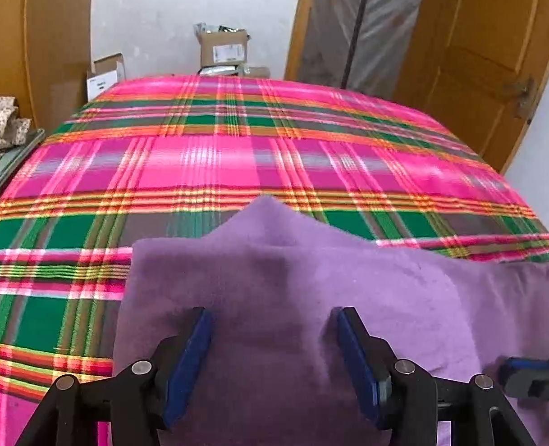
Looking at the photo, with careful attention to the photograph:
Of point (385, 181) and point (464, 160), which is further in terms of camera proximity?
point (464, 160)

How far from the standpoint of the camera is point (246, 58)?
1054 mm

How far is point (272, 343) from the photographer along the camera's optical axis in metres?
0.110

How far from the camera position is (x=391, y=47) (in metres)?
1.418

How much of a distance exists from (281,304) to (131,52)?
1.376 metres

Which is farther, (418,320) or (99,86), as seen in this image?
(99,86)

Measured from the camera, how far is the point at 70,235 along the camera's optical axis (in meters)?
0.165

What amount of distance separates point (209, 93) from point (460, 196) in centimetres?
40.7

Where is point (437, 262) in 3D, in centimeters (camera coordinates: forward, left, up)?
(16.9, -11.4, -2.6)

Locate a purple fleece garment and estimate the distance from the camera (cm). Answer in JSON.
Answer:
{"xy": [279, 291], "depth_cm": 12.5}

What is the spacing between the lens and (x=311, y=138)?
12.95 inches

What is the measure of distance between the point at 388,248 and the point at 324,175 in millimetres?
127

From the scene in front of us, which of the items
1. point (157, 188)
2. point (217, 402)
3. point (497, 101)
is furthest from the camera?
point (497, 101)

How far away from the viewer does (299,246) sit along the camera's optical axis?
146mm

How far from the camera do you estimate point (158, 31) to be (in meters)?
0.959

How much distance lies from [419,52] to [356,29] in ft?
1.350

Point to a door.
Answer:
[481,43]

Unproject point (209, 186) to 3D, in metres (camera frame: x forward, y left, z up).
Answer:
(0.228, 0.054, 0.031)

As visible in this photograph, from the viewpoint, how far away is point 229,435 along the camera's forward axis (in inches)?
3.38
